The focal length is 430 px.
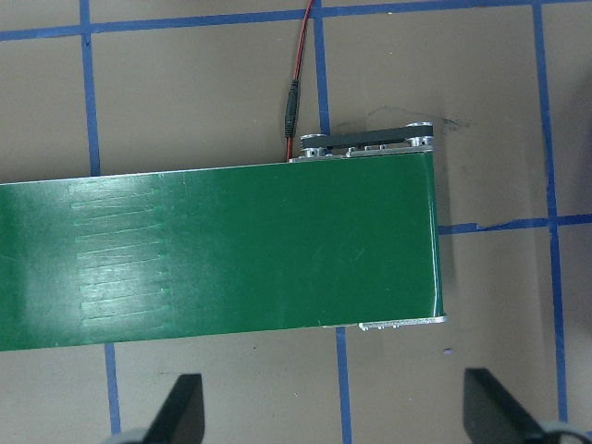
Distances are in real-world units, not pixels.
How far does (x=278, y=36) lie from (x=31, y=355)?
425 millimetres

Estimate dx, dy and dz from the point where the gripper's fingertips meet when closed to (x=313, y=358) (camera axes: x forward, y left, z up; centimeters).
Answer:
(29.9, -0.2, -8.9)

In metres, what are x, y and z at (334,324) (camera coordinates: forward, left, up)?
(0.390, -0.030, -0.096)

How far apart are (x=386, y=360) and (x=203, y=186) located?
0.267 metres

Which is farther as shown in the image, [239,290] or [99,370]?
[99,370]

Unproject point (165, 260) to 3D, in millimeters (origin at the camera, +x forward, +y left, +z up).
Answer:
(387, 123, -37)

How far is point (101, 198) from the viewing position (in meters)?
0.383

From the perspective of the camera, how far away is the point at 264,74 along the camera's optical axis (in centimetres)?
45.0

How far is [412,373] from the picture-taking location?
462mm

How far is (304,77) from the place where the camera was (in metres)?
0.452

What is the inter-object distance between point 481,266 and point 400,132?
0.180m

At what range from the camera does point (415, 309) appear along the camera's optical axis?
1.290 feet

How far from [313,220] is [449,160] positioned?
0.175 m

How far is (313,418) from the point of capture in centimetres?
46.0

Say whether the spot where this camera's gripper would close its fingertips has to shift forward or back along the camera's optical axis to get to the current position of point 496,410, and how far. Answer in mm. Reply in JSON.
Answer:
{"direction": "back", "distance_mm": 39}

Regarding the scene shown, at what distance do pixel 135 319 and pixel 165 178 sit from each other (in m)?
0.130

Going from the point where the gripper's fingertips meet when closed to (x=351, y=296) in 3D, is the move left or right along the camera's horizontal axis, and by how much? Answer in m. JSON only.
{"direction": "right", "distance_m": 0.035}

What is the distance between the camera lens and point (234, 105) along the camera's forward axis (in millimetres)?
450

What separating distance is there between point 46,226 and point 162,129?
0.477 feet

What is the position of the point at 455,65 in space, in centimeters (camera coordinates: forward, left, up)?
(45.7, -16.5, 16.5)

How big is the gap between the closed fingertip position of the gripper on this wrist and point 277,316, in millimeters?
234

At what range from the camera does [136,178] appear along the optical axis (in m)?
0.384

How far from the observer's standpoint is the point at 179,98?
448mm
